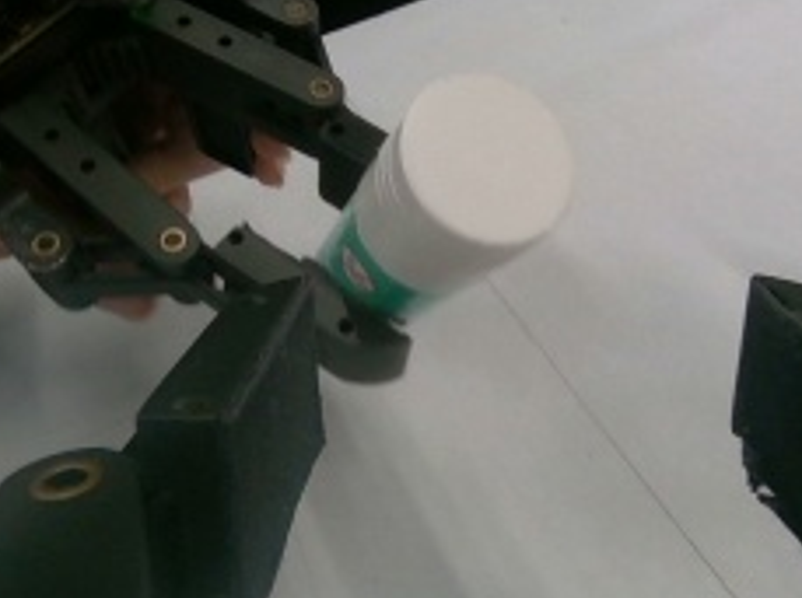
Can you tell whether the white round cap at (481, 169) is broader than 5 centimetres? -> No.
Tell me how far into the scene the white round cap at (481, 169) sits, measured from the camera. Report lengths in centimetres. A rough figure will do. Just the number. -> 10
